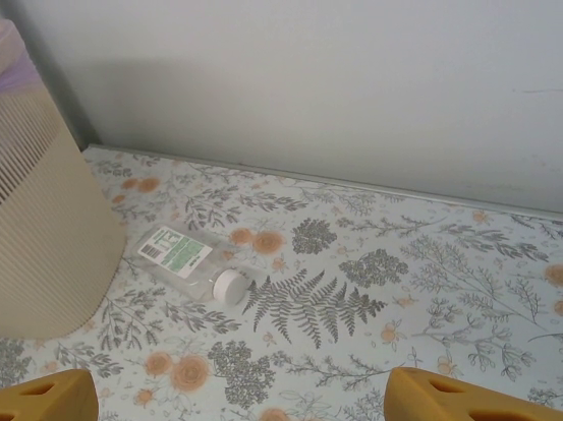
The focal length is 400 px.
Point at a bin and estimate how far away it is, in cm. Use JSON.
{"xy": [4, 234], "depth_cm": 39.6}
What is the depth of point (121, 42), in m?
0.648
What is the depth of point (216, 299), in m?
0.460
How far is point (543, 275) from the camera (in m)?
0.408
